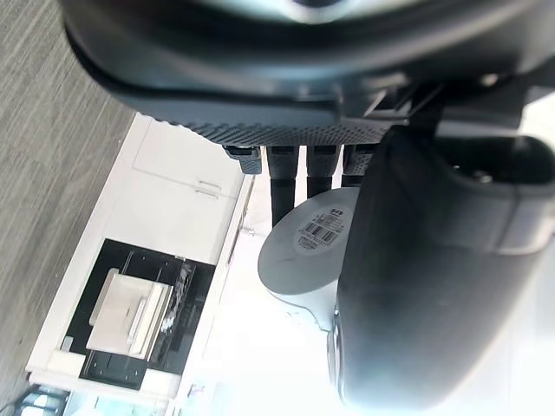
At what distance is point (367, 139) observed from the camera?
3.09 inches

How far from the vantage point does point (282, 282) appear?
0.335 feet

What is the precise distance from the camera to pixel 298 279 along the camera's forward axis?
10.0 cm

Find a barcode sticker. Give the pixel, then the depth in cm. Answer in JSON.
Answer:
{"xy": [314, 233], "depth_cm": 11.6}

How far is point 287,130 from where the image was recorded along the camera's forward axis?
0.073 meters

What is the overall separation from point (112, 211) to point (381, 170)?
169.9cm

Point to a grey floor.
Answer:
[42, 129]

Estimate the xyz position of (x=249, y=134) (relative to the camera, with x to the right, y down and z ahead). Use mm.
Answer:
(-12, -26, 78)

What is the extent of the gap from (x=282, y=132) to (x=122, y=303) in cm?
126.8

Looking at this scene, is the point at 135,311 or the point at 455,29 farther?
the point at 135,311

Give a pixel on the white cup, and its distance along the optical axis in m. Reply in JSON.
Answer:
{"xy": [300, 260], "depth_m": 0.108}

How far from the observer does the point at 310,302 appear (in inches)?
3.72

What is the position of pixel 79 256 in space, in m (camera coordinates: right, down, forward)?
(-1.111, 0.192, 1.348)

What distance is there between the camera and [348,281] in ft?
0.217

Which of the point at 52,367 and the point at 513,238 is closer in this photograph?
the point at 513,238

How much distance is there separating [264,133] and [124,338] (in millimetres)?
1280

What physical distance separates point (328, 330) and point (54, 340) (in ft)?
5.750

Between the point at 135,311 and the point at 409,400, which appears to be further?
the point at 135,311

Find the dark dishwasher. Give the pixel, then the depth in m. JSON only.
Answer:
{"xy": [138, 316], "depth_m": 1.072}

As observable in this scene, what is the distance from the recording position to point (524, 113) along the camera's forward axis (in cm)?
4.3

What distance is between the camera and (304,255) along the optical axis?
10.9cm
